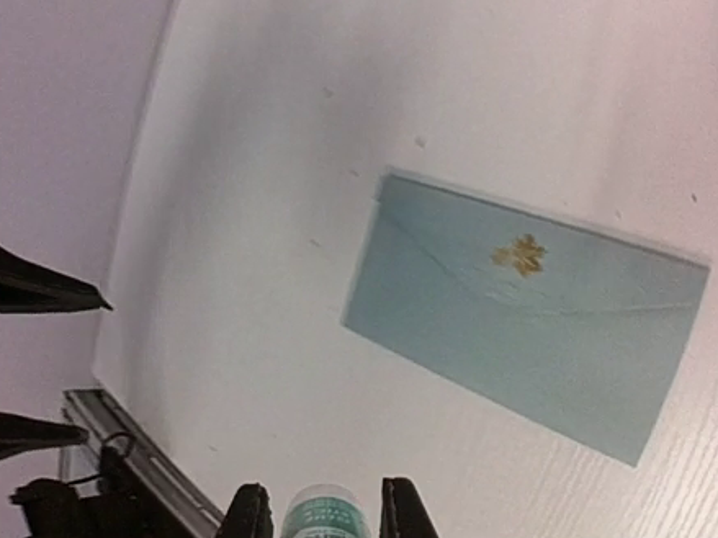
Prompt: Tell me the distance between the camera and the spot at x=139, y=332. Answer in cm.
Response: 63.8

Prompt: please estimate depth for the spot at x=659, y=56
Answer in cm.
Response: 28.9

Prompt: Is the spot at x=520, y=391 in excess of 70 centimeters from the lens?
Response: No

Prompt: Please give distance of the spot at x=650, y=316 from the spot at x=368, y=233. Answer in cm.
Response: 21.5

Prompt: Which is nearest the camera out of the spot at x=368, y=233 and the spot at x=650, y=316?
Response: spot at x=650, y=316

Prompt: Along the viewing direction, how far away is the spot at x=278, y=417? Answer in cm.
Response: 47.2

Prompt: Along the viewing direction, how far away is the spot at x=308, y=455? Answer in cm.
Response: 44.7

Prompt: how far apart the spot at x=308, y=455 and the spot at x=520, y=391
Answer in cm.
Response: 19.5

